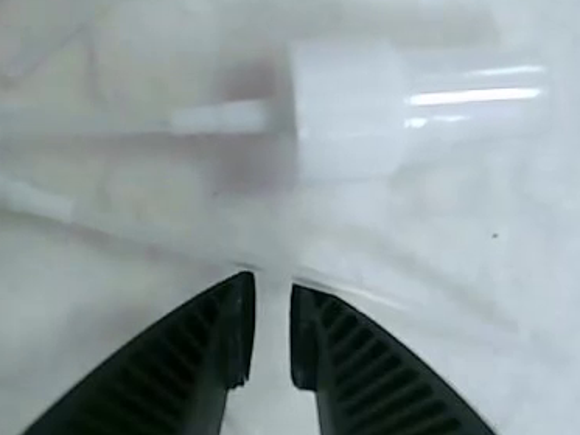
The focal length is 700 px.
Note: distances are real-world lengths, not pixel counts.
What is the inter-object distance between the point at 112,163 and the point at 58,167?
0.035ft

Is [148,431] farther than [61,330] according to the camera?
No

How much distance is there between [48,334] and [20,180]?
3.3 cm

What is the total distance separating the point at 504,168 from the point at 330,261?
0.04m

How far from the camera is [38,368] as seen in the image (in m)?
0.15

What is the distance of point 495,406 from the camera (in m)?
0.17

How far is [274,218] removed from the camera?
0.15 meters

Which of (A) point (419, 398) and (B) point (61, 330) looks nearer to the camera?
(A) point (419, 398)

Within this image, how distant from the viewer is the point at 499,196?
15.6cm

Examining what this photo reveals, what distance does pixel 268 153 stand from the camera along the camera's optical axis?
0.487 feet

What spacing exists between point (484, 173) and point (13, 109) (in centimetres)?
9.9

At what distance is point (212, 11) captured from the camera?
5.58 inches

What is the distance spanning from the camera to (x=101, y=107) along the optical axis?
0.467 ft

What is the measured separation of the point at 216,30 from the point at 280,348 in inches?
2.73

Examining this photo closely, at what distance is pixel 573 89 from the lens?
0.15m

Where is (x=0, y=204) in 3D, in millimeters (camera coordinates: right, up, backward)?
(-59, 3, -144)

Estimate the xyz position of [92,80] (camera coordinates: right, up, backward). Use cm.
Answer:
(-3.9, 2.7, -14.1)

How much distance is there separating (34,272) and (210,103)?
50 millimetres

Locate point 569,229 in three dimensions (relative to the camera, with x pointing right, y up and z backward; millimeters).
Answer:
(64, -3, -159)

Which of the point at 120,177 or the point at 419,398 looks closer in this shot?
the point at 419,398

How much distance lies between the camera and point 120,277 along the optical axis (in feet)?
0.49
